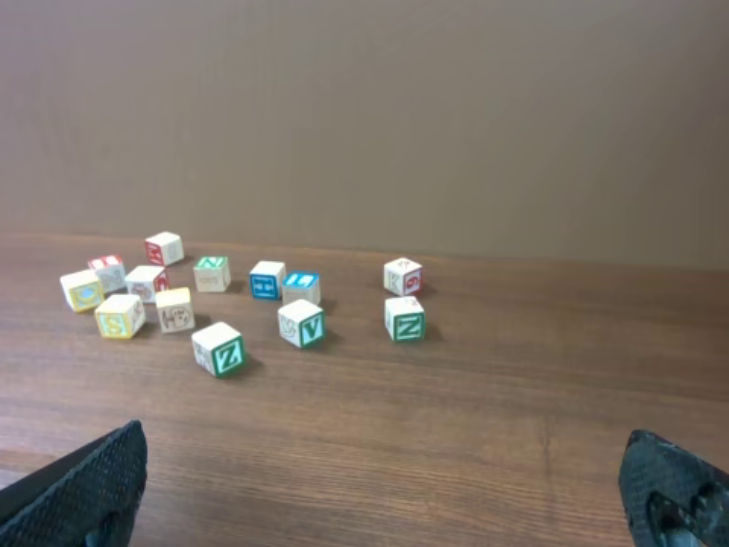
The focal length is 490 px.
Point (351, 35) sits 21.2 in from the camera.
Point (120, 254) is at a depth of 25.5 in.
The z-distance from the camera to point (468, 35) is 20.4 in.
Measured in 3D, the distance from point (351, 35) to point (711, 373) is 19.0 in.
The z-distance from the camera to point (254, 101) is 23.2 in.
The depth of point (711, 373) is 16.1 in.
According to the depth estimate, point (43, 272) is 23.6 in from the camera.
